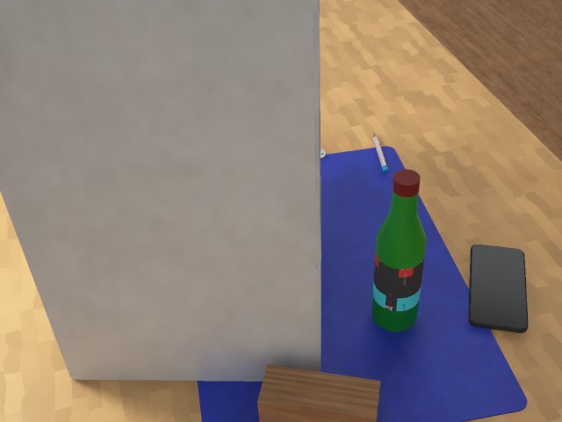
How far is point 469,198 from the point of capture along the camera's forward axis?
44.74 inches

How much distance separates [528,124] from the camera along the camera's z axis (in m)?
2.573

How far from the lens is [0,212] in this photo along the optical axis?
3.800 ft

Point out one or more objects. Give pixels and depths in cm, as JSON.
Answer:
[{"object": "phone", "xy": [498, 288], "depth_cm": 97.2}, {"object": "pencil", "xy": [380, 154], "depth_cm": 121.9}]

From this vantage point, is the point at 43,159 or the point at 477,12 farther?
the point at 477,12

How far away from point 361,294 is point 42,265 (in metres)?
0.430

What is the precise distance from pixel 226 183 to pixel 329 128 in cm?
64.8

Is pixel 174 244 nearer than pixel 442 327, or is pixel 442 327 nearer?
pixel 174 244

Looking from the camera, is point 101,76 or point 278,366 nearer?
point 101,76

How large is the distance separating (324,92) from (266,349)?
27.22 inches

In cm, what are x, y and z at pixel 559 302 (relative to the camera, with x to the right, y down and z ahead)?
(37.5, 12.3, 96.2)

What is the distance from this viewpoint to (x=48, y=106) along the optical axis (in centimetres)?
63.5

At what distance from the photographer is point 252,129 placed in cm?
64.1

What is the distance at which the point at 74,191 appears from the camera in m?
0.697

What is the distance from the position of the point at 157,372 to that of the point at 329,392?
0.219m

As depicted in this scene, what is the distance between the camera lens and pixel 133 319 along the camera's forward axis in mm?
817

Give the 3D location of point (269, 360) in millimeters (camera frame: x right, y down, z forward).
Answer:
(-14, 178, 853)

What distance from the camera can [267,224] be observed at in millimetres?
714
